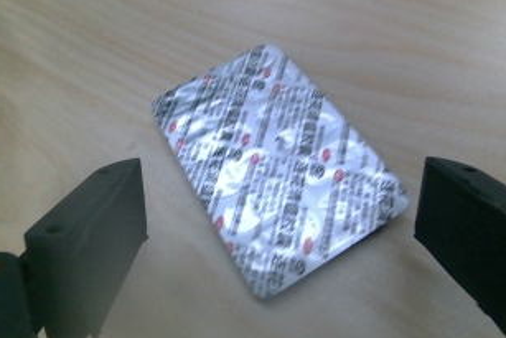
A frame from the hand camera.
Q: Quick check: width of the silver foil blister pack? Measure in centimeters. Leave out the unit.
A: 5.8
Q: Looking at this photo, what's the depth of the silver foil blister pack? Measure in centimeters. Leave out the unit.
A: 12.2
